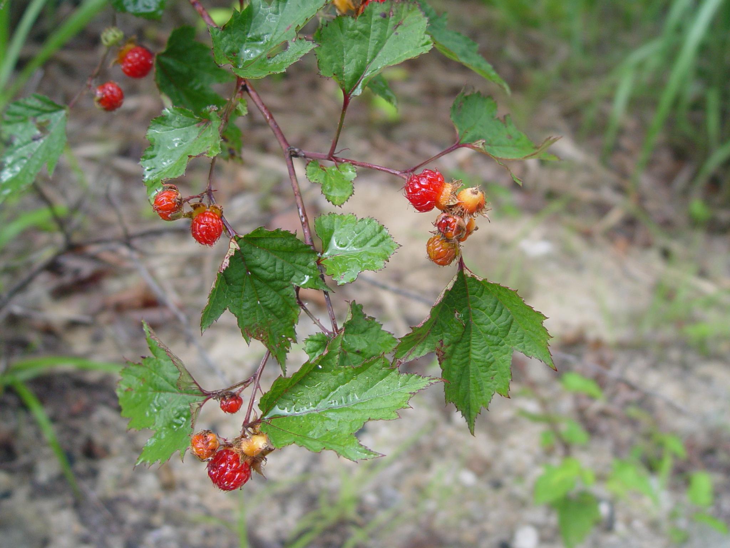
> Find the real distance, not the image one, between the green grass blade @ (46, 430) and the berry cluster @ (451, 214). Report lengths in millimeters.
295 millimeters
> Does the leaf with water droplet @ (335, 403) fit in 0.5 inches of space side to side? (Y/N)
N
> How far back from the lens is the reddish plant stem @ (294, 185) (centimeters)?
21.4 centimeters
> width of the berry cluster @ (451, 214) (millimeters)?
23 millimeters
